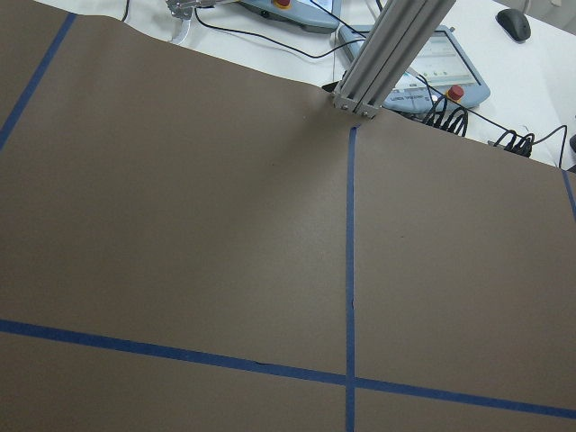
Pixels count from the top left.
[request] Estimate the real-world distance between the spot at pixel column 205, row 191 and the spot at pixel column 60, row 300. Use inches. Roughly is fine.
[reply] ~7 inches.
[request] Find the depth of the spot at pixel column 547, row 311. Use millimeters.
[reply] ~557 millimeters.
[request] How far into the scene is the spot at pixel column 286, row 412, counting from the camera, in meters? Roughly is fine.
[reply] ~0.39 meters.
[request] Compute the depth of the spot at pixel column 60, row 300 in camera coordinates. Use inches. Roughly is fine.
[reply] ~15 inches.
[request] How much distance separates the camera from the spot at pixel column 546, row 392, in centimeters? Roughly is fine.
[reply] ~50 centimeters.
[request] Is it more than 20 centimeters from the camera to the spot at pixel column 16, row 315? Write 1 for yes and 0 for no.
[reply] 1
